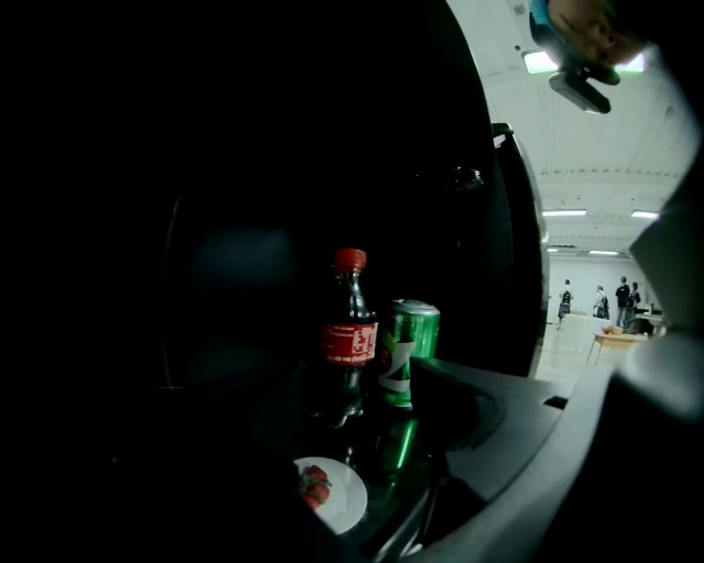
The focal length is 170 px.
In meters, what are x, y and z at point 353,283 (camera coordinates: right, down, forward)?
(-0.001, 0.002, 0.141)

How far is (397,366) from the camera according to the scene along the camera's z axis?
5.96 inches

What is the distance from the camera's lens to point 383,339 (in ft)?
0.55

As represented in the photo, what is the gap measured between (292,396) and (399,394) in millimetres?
125

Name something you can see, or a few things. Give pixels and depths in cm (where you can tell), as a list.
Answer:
- cola bottle (349, 351)
- green can (409, 351): 15.1 cm

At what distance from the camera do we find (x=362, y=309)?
13.2cm

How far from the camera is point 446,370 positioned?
0.206ft

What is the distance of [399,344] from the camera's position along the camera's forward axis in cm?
15.5

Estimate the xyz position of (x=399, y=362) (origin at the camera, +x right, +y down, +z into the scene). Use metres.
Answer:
(0.044, 0.081, 0.151)

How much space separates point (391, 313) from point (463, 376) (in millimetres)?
112

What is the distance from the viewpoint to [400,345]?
15.4 cm

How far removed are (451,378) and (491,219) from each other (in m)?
0.21

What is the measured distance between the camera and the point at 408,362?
0.15 metres

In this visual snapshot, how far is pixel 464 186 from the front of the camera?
168 mm

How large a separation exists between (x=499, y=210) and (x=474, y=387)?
21.8 cm
